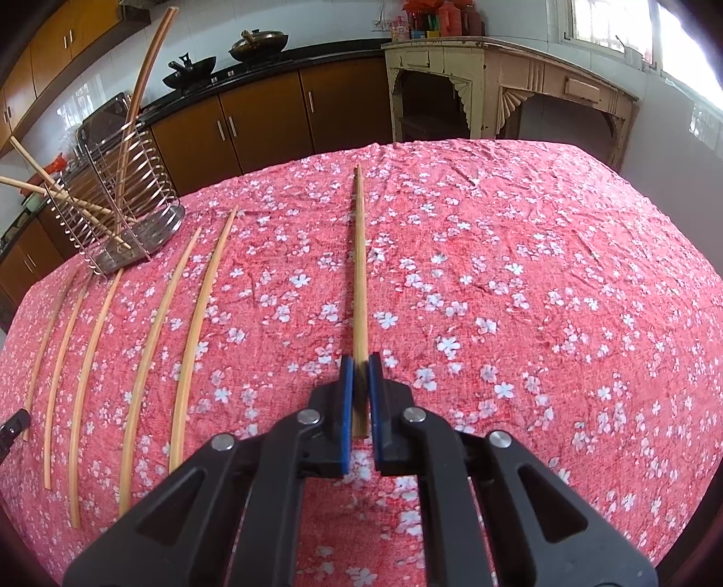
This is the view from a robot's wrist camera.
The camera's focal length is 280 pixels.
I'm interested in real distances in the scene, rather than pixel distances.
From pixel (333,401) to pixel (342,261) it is 107 millimeters.
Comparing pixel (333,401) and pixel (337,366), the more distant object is pixel (337,366).
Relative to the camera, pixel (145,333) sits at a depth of 153 millimeters.
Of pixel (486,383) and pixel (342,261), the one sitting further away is pixel (342,261).
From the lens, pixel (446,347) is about 131 millimeters away.
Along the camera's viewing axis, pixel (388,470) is 67 millimeters out.
